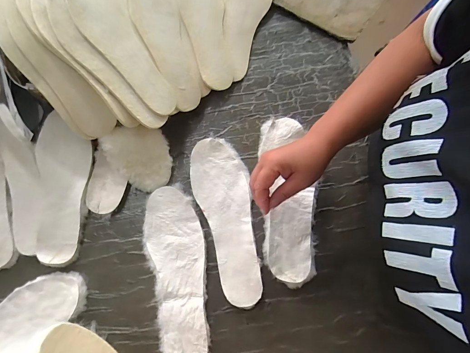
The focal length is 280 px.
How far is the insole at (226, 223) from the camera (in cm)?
48.8
